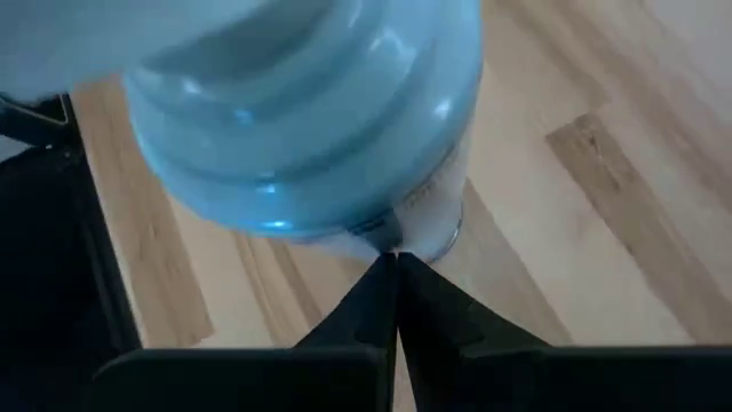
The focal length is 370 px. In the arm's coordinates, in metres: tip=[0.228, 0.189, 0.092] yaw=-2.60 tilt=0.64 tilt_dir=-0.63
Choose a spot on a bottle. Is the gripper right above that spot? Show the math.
Bottle: pixel (310, 115)
Going straight down, the gripper lands at: (434, 279)
Gap right in the image ≈ -0.002 m
Gap up in the image ≈ 0.021 m
Image right, in the arm's axes = (cos(yaw), sin(yaw)) = (cos(-2.60), sin(-2.60)) = (-0.857, -0.516)
Image up, in the arm's axes = (-sin(yaw), cos(yaw)) = (0.516, -0.857)
Move = gap right · image right + gap up · image up = -0.002 · (-0.857, -0.516) + 0.021 · (0.516, -0.857) = (0.013, -0.017) m
Goal = tip + move = (0.228, 0.189) + (0.013, -0.017) = (0.241, 0.172) m
Distance to move = √(0.013² + (-0.017)²) = 0.021 m
Lined up (within 0.02 m)? 0.021 ≥ 0.02, so no
